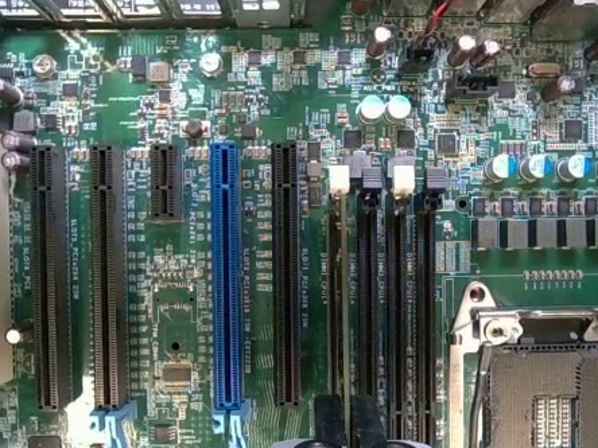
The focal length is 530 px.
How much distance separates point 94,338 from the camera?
18.4 centimetres

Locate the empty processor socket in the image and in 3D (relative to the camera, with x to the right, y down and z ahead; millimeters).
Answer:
(560, 405), at (95, 66, 186)

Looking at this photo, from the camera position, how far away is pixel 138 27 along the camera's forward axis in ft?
0.641

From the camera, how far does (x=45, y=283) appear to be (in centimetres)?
18.2

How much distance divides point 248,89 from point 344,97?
3.4 centimetres

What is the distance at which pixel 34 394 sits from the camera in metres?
0.187

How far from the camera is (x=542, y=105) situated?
194 mm

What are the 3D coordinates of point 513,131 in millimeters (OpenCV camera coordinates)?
(78, -34, 194)

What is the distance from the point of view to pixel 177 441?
18.6 cm

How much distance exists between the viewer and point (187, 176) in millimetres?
192

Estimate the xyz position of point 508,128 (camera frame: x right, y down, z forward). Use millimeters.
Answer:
(76, -34, 194)

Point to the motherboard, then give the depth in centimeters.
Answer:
(183, 314), 18.9 centimeters

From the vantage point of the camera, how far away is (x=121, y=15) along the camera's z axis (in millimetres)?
189

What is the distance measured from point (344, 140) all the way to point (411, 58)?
0.035 metres

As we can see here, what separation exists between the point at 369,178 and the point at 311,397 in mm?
81

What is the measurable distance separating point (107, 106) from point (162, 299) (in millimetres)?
72
